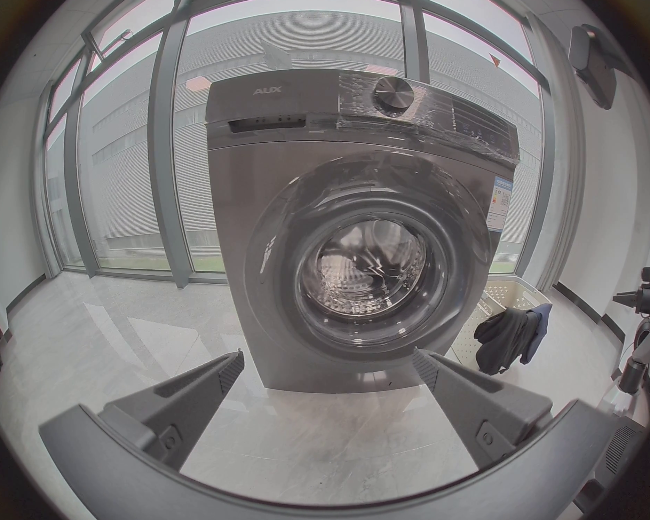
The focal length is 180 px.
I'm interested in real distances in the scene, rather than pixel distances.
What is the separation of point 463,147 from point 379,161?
158mm

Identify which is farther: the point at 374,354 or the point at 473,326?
the point at 473,326

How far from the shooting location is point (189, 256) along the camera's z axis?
112.9 centimetres

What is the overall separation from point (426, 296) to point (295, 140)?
401 mm

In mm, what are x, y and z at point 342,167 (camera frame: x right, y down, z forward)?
(25, -131, 239)

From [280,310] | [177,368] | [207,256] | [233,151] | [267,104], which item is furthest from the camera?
[207,256]

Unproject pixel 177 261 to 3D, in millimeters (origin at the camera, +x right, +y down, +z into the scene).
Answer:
(-995, 5, 1017)

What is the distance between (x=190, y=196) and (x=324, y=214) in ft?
3.80

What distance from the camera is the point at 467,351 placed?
584 millimetres

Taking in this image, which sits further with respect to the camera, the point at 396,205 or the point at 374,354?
the point at 374,354

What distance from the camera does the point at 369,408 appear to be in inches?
19.55

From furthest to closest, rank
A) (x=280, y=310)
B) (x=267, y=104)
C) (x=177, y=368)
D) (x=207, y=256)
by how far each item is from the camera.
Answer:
(x=207, y=256), (x=177, y=368), (x=280, y=310), (x=267, y=104)

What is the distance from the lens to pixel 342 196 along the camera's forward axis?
10.20 inches

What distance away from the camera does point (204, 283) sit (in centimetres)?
114.8

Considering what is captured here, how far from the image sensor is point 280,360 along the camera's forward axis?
45.1cm

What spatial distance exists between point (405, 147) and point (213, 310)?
1.11 meters

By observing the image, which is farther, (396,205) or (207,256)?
(207,256)

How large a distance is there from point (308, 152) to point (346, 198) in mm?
89

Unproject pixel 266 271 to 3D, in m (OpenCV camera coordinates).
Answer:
(-0.100, 0.019, 0.300)

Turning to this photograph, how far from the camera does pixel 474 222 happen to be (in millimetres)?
248

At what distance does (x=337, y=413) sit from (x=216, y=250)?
116.3 cm

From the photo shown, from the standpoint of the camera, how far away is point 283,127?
0.744 feet

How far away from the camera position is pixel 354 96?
8.02 inches
